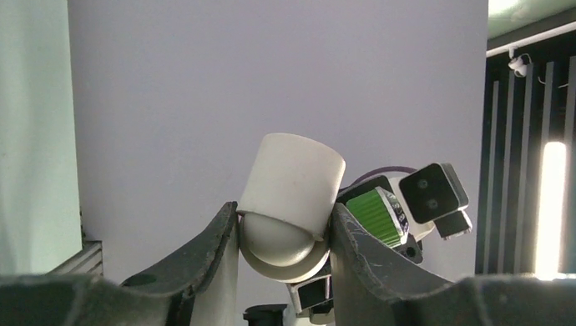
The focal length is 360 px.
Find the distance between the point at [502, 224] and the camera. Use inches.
94.5 inches
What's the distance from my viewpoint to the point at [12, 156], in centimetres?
53.0 centimetres
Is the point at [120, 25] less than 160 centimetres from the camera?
yes
